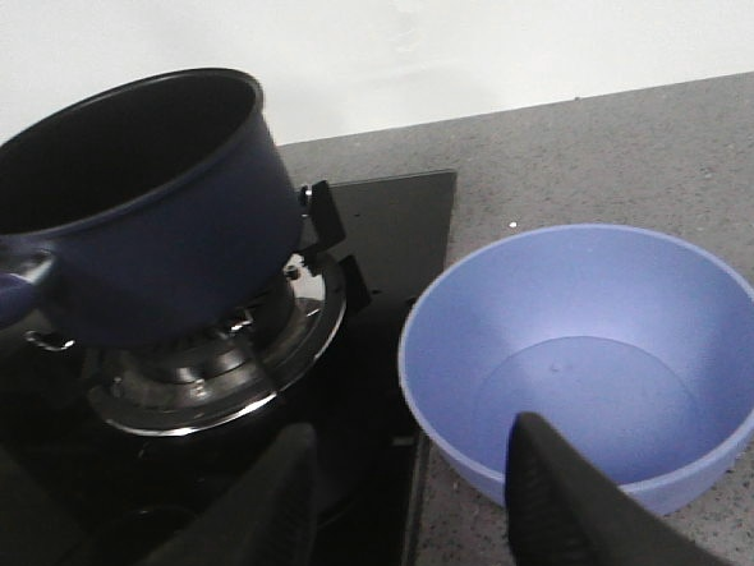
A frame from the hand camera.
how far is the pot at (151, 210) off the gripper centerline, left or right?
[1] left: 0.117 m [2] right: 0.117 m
[1]

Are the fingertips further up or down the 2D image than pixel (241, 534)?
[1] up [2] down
[1]

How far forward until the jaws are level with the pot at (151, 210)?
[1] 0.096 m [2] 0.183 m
[2]

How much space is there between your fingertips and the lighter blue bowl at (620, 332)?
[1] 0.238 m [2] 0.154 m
[1]

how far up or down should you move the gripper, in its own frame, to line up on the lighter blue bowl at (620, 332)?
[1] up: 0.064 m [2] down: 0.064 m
[2]

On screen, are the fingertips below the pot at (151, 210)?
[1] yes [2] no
[1]

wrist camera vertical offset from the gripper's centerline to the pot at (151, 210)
Up: 0.006 m

